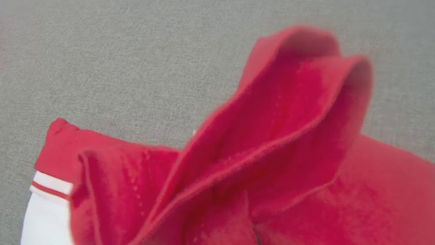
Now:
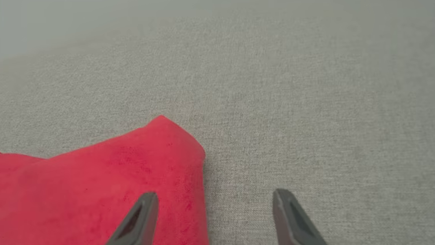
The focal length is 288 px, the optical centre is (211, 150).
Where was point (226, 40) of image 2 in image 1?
[326, 19]
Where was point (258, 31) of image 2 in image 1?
[368, 14]
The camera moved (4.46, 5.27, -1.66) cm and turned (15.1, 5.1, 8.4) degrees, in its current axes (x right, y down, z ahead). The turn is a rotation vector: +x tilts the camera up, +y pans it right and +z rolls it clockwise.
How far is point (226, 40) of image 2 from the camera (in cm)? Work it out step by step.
Match in image 1: (326, 19)
Lens distortion: small
Corrected for the turn = (326, 19) rotated by (-15.1, -5.1, -8.4) degrees = (276, 93)
Parallax in y = 93 − 40 = 53 px
Pixels from centre = 93 − 150 = -57 px
Depth = (focal length × move down − pixels from centre × move ahead) ÷ parallax = (288 × 5.27 − (-57) × (-1.66)) ÷ 53 = (1517.76 − 94.62) ÷ 53 = 1423.14 ÷ 53 = 26.9 cm
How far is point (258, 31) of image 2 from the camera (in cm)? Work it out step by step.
Match in image 1: (368, 14)
Lens distortion: small
Corrected for the turn = (368, 14) rotated by (-15.1, -5.1, -8.4) degrees = (311, 85)
Parallax in y = 85 − 31 = 54 px
Pixels from centre = 85 − 150 = -65 px
Depth = (focal length × move down − pixels from centre × move ahead) ÷ parallax = (288 × 5.27 − (-65) × (-1.66)) ÷ 54 = (1517.76 − 107.9) ÷ 54 = 1409.86 ÷ 54 = 26.1 cm
